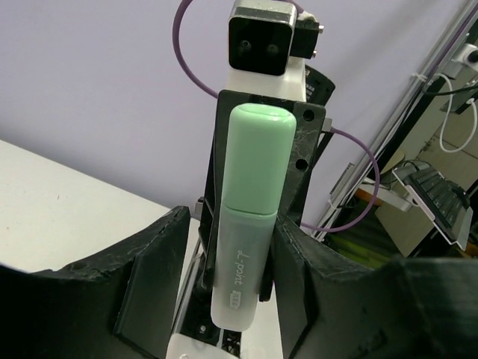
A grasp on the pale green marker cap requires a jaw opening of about 1 in.
